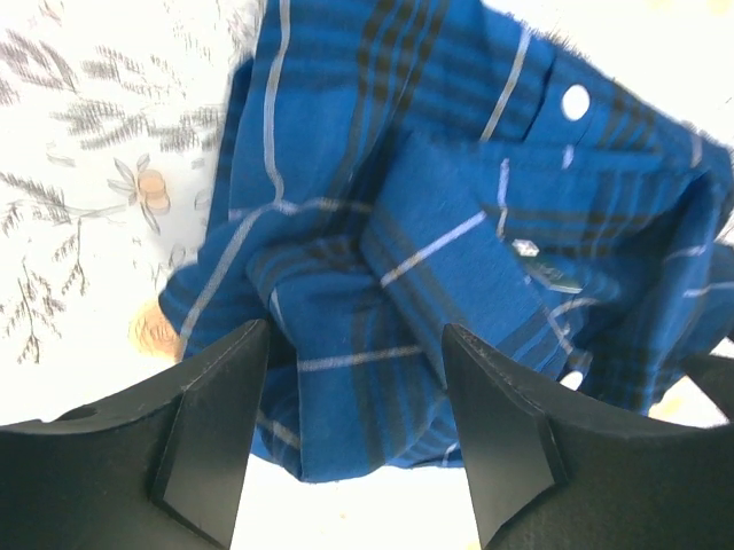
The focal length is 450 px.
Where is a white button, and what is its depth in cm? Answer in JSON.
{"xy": [577, 100], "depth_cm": 18.6}
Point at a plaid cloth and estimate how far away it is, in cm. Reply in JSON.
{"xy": [411, 188], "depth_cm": 17.4}
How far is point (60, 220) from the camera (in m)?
0.18
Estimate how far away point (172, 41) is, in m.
0.17
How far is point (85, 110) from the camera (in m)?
0.17
